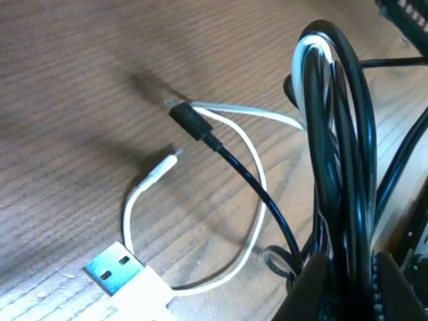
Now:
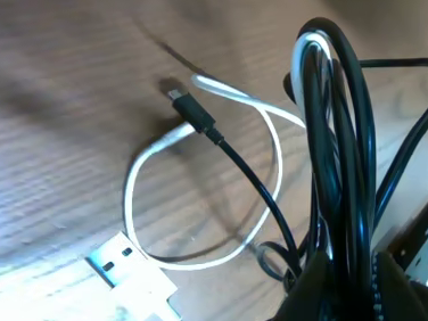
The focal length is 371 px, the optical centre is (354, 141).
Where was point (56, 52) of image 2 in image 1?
[30, 118]
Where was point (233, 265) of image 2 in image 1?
[243, 277]
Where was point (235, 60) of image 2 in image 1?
[201, 88]
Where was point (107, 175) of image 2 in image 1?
[104, 220]
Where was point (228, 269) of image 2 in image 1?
[239, 282]
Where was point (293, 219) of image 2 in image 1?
[292, 224]
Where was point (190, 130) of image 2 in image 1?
[173, 162]
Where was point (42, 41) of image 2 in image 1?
[15, 111]
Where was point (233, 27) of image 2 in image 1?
[192, 58]
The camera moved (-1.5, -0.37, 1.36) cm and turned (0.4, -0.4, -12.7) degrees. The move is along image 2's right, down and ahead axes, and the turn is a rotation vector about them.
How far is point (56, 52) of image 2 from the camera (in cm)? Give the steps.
Same point in image 1: (30, 118)
Lens distortion: too large to triangulate
Depth by eye ≈ 15.5 cm
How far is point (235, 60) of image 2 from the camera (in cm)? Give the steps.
Same point in image 1: (201, 88)
Lens distortion: small
Corrected for the turn = (201, 88) rotated by (-0.4, 0.4, 12.7) degrees = (219, 59)
Disparity in x = 219 - 235 = -16 px
Pixels from centre = 219 - 354 = -135 px
Depth = (focal length · move right - pixels from centre · move ahead) / disparity = (371 · (-1.5) - (-135) · 1.36) / (-16) = (-556.5 - (-183.6)) / (-16) = -372.9 / (-16) = 23.3 cm
